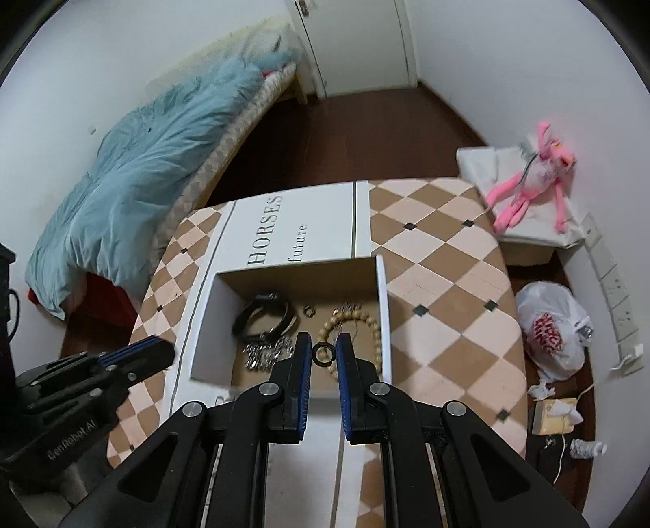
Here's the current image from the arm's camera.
nearer the camera? the white lettered strip at (284, 232) or the open white cardboard box at (203, 324)
The open white cardboard box.
nearer the camera? the spot at (263, 241) or the spot at (388, 241)
The spot at (388, 241).
nearer the camera? the black wristband at (265, 317) or the blue duvet at (141, 163)
The black wristband.
nearer the camera? the spot at (230, 381) or the spot at (408, 127)
The spot at (230, 381).
nearer the camera? the spot at (507, 265) or the spot at (418, 327)
The spot at (418, 327).
The spot at (476, 278) is how far from the camera? No need to be exact.
25 centimetres.
What is the direct line distance between the white lettered strip at (284, 232) and the open white cardboard box at (203, 324)? No need to be exact.
19 centimetres.
What distance is there between the blue duvet at (141, 163) and the spot at (263, 241)? No need to be exact.
43 centimetres.
